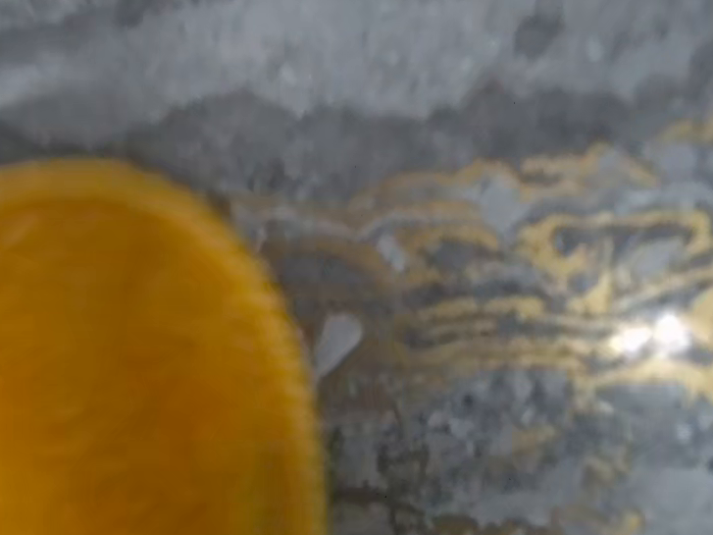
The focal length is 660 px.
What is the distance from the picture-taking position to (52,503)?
77 millimetres

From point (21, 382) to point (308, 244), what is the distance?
0.04 meters

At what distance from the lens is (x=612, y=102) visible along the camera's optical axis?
0.08 metres

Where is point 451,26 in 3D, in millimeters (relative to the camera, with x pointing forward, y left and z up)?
(76, -9, 23)

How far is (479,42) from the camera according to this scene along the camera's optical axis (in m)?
0.08

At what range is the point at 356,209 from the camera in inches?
3.09

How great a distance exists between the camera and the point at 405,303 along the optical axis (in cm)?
8.0

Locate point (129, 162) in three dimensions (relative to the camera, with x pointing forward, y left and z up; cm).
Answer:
(7.7, 2.8, 1.2)

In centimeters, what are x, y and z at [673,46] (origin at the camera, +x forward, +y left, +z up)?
(7.6, -3.1, 2.0)

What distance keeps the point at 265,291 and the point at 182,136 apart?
0.063ft

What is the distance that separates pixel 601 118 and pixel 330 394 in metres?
0.04

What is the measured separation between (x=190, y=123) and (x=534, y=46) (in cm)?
3.8

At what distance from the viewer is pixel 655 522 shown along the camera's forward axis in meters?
0.08

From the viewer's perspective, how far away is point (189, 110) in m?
0.08

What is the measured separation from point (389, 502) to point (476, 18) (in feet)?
0.17

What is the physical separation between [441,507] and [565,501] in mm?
15

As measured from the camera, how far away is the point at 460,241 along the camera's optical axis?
79 millimetres

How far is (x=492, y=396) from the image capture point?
0.08 m
